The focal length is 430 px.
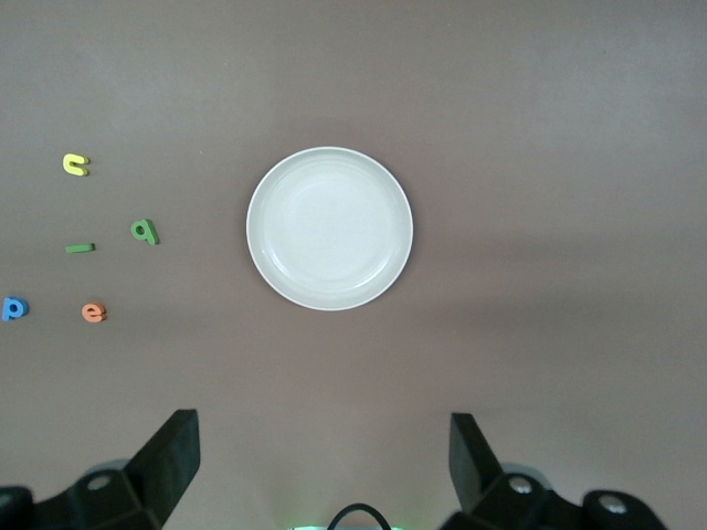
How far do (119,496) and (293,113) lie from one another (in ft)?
1.515

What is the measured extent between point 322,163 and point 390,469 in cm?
44.8

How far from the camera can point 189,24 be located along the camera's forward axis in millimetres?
474

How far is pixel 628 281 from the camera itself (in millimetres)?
552

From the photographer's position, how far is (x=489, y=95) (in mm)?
494

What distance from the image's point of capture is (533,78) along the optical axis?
0.490 meters

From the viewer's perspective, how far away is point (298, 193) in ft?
1.702

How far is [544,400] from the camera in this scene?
23.46 inches

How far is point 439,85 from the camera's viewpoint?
0.492m

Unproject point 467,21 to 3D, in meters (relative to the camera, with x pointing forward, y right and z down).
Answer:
(0.474, 0.125, -0.275)

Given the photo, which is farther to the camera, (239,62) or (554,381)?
(554,381)

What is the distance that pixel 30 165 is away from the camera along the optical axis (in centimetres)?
51.3

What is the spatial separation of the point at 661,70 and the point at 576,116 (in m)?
0.105

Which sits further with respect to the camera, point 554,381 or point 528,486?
point 554,381

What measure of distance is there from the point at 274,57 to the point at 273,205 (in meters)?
0.168

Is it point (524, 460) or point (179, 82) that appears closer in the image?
point (179, 82)

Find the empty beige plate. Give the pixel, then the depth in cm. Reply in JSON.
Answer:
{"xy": [329, 229], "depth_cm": 53.1}

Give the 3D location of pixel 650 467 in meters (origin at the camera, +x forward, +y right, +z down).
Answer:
(0.623, 0.432, 0.296)
